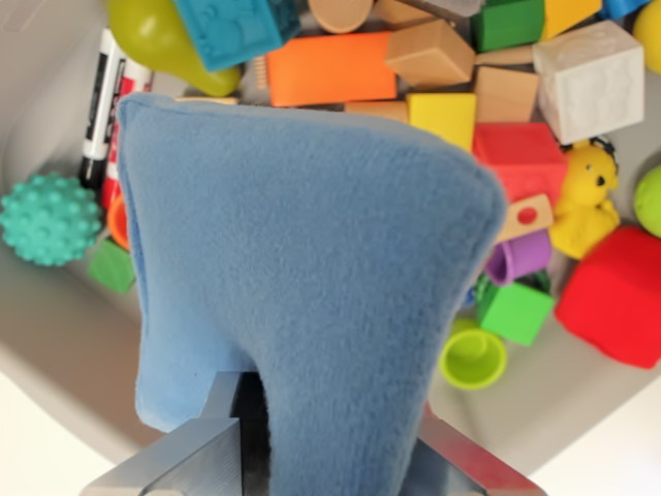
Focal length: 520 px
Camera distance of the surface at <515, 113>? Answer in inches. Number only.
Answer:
15.4
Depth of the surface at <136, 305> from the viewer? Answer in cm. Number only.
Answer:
44.2
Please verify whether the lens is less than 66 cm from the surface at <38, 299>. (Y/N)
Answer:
Y
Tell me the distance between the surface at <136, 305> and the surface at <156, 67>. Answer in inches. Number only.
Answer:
7.7
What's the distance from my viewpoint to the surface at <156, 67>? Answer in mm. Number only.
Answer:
359
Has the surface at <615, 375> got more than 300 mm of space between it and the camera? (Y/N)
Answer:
Y
